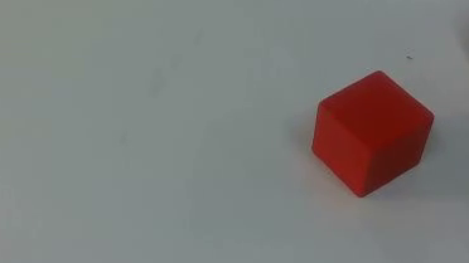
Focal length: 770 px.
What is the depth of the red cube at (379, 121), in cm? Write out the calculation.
Physical span ≈ 6.5 cm
Edge pixels: (331, 170), (407, 94)
Span in the image = √((407 - 331)² + (170 - 94)²) = 107 px
Distance from the camera = focal length × physical span / span in the image = 770 × 6.5 / 107 = 46.8 cm
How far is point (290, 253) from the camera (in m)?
0.453
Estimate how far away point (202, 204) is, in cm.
47.8
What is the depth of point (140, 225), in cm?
46.9
